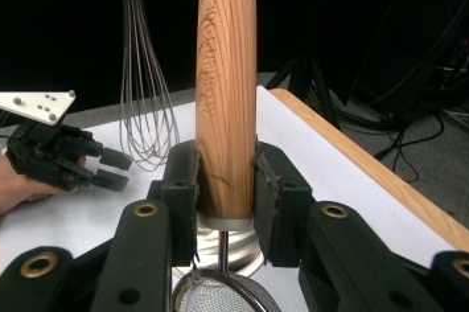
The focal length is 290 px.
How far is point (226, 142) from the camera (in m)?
0.09
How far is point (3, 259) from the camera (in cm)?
33.1
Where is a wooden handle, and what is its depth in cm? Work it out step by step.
Position in the image: (225, 76)
Edges: (197, 113), (255, 113)
Span in pixels = 255 − 197 = 58 px
Real span ≈ 2.0 cm
Distance from the camera = focal length × real span ÷ span in pixels = 290 × 2.0 ÷ 58 = 10.0 cm
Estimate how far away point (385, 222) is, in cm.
36.4
